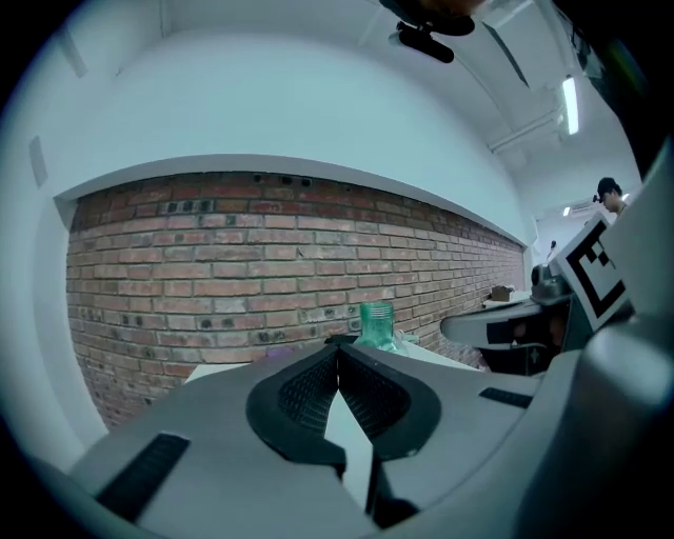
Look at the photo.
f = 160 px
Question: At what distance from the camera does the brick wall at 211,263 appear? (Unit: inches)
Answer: Its depth is about 17.6in.

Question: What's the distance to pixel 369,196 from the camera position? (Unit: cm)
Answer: 69.1cm or so.

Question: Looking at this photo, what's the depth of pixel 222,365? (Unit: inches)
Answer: It's roughly 16.5in from the lens.

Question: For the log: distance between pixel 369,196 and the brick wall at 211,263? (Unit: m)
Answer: They're about 0.694m apart.

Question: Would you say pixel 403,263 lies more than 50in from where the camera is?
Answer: No.

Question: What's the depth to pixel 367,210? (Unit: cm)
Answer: Approximately 68.1cm.

